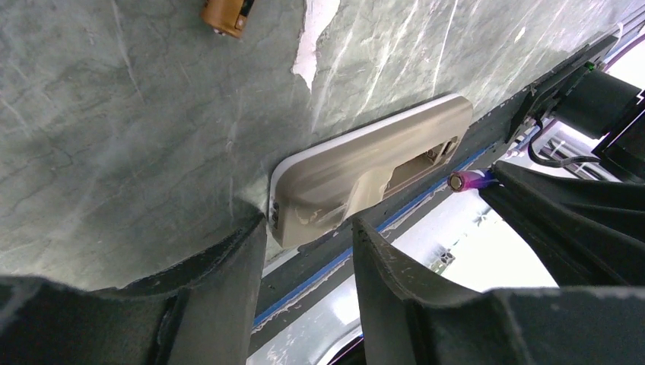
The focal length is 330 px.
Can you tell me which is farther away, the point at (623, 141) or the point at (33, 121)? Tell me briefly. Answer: The point at (623, 141) sits farther back.
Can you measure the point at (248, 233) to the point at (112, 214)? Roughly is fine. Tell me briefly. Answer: 4 centimeters
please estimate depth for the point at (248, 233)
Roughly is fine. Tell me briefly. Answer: Roughly 12 centimeters.
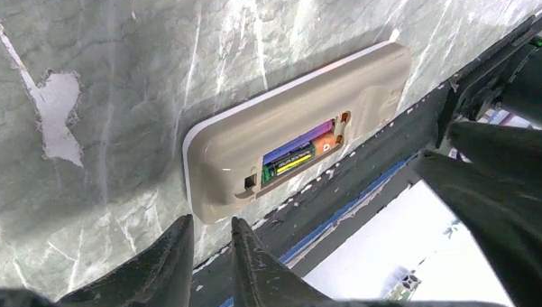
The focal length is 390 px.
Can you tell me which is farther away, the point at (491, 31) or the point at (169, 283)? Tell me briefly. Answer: The point at (491, 31) sits farther back.
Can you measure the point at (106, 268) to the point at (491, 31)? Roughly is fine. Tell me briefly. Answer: 32 centimeters
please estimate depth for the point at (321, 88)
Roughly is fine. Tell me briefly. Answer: Roughly 17 centimeters.
